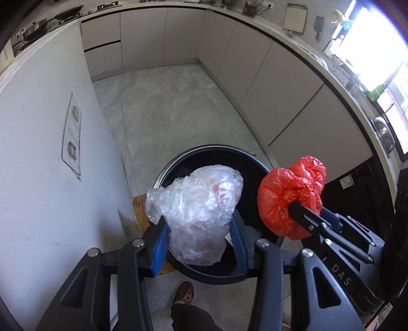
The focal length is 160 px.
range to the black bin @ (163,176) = 23.6cm
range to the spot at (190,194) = 10.1cm
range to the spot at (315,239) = 9.4cm
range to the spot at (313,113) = 63.3cm
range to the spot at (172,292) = 67.5cm
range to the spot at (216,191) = 10.0cm
